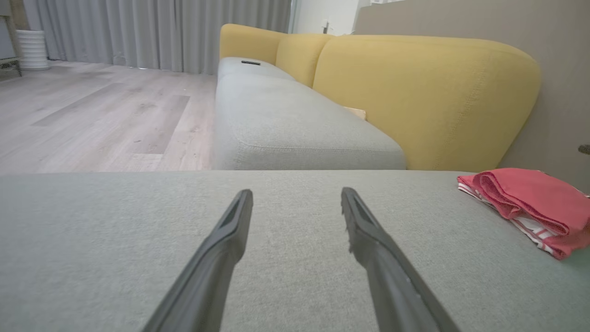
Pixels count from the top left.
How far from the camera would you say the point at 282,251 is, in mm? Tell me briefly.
The camera is separated from the point at 282,251 by 212 millimetres.
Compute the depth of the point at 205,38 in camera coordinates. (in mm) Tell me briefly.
Along the camera's viewing axis, the point at 205,38 is 3063 millimetres out.
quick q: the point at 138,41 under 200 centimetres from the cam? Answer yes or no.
No
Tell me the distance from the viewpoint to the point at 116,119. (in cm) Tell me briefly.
The distance from the camera to the point at 116,119 is 136.3 centimetres.
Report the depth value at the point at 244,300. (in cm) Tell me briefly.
The estimated depth of the point at 244,300 from the camera is 16.7 centimetres.
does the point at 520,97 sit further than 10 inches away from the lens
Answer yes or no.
Yes
